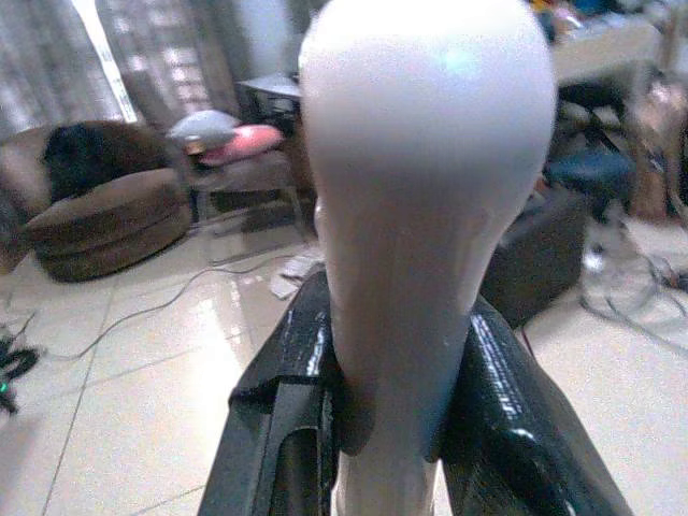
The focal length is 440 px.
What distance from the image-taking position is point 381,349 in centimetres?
5.8

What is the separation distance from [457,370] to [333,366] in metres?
0.019

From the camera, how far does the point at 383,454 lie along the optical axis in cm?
7.2

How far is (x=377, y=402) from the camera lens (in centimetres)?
6.4

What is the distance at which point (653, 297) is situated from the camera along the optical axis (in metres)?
1.160

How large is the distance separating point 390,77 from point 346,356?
0.124 feet

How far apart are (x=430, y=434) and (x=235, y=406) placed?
1.24 inches

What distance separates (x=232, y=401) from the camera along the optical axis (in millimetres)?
64

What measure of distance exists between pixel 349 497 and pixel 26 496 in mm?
1235

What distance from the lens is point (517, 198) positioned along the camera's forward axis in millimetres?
65

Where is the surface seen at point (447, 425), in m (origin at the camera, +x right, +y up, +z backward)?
(0.016, -0.027, -0.072)

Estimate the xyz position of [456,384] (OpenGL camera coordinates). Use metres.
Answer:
(0.017, -0.019, -0.067)

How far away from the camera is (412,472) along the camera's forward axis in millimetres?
79

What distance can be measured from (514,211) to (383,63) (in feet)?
0.096

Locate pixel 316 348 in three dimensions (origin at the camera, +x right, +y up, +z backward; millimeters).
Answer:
(-5, -13, -64)

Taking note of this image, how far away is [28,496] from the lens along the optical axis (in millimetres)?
972

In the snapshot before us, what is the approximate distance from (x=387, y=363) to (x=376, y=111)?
0.109 ft

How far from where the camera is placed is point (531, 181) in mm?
65
